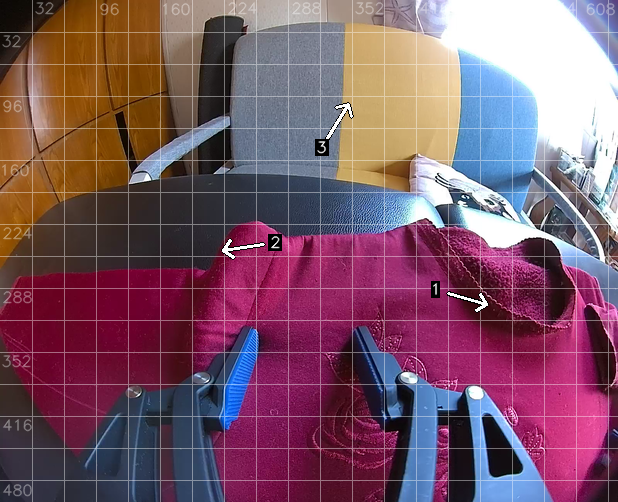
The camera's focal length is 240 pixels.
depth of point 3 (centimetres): 58
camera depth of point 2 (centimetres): 12
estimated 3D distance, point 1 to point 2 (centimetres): 15
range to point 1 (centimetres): 11
